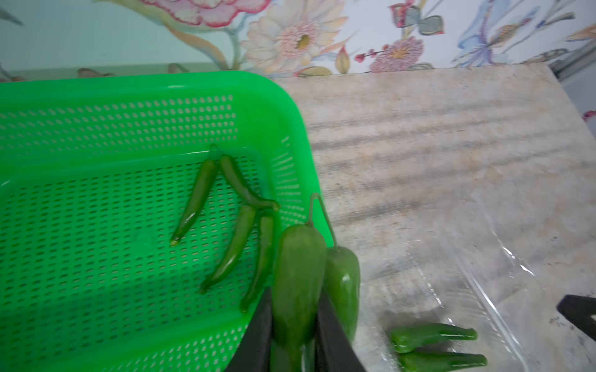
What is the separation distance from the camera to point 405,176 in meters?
0.33

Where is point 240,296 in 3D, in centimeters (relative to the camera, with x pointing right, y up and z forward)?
(-6.2, -12.3, 23.9)

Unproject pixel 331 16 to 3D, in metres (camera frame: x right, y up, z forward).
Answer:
(0.047, 0.197, 0.266)

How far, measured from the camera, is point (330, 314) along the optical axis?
0.07 m

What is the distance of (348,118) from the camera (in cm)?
33.9

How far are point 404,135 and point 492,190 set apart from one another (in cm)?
16.6

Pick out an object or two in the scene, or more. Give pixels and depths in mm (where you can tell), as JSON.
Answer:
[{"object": "small green peppers", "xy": [298, 279]}, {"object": "basket", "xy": [180, 81], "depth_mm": 203}]

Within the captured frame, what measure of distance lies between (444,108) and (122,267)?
1.743ft

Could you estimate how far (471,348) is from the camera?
10.45 inches

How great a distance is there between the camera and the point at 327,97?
34.4 centimetres

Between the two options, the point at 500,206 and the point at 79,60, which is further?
the point at 500,206

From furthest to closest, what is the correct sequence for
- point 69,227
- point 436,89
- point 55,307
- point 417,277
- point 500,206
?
point 436,89
point 500,206
point 417,277
point 69,227
point 55,307

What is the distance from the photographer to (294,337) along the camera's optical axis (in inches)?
2.70

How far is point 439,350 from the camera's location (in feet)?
0.85

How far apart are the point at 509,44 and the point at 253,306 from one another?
60.1cm

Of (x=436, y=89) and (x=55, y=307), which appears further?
(x=436, y=89)

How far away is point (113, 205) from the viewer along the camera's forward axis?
24.3 cm

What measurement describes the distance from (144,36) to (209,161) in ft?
0.50
